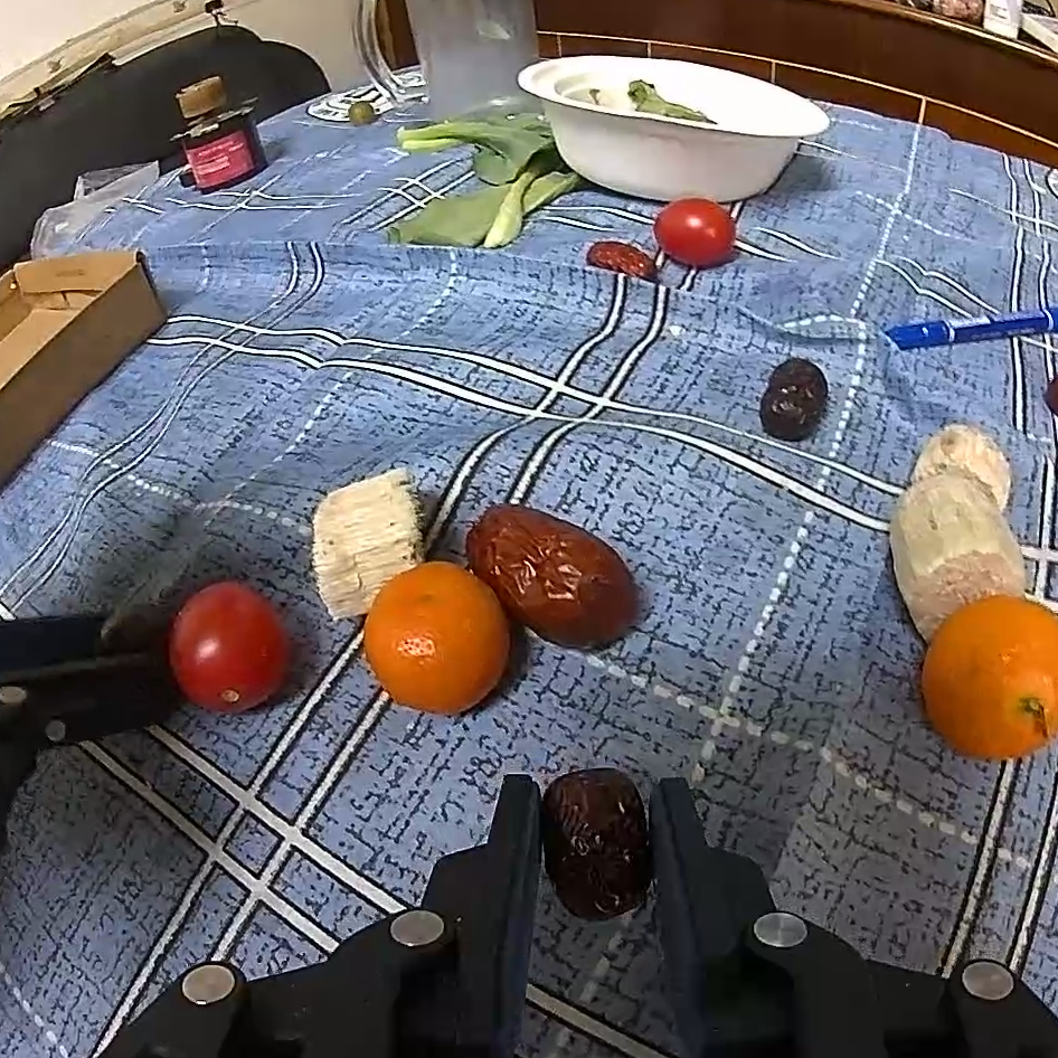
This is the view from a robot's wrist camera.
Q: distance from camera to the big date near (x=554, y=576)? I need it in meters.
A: Around 0.145m.
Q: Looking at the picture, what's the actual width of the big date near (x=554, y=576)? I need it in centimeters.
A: Probably around 2.5cm.
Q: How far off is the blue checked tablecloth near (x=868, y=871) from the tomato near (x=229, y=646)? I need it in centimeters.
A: I get 14.5cm.
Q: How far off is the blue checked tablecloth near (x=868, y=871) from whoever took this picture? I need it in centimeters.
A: Roughly 12.6cm from the viewpoint.
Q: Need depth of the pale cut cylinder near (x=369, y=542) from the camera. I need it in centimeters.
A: Roughly 15.0cm.
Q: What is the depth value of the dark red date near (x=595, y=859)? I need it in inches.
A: I'd say 4.4in.
